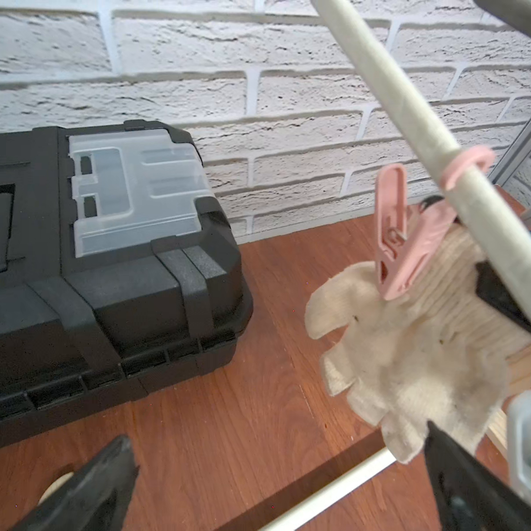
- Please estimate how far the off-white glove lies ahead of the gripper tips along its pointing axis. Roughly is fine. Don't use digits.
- Five centimetres
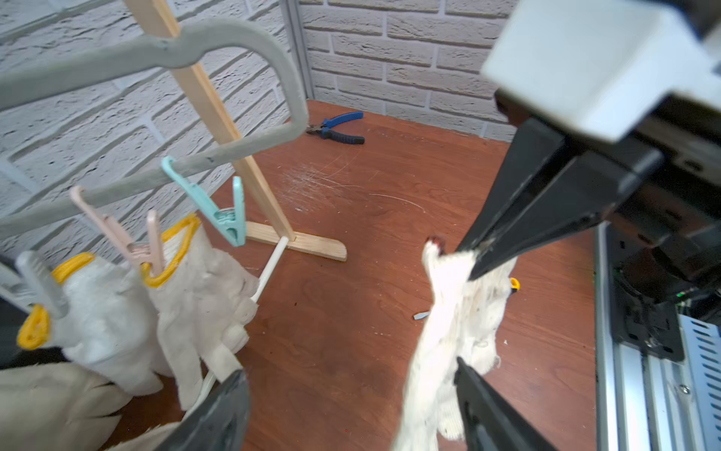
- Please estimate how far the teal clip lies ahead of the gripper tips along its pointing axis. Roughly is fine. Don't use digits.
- Twelve centimetres
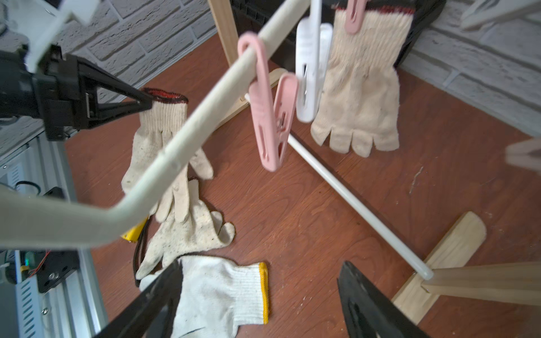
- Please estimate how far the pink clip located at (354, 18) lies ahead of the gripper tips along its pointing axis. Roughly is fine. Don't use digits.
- Twenty centimetres
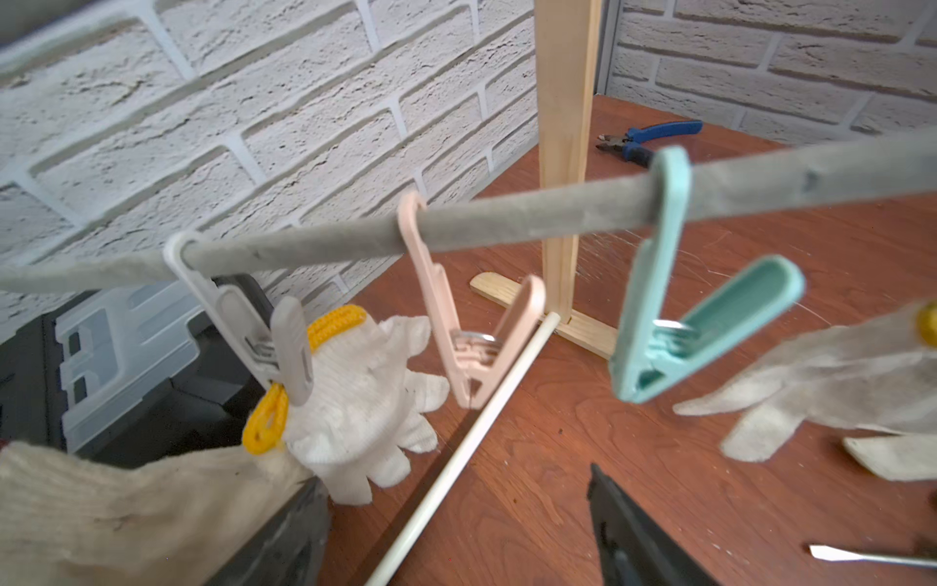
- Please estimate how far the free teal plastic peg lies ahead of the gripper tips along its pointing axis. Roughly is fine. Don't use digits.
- Two centimetres
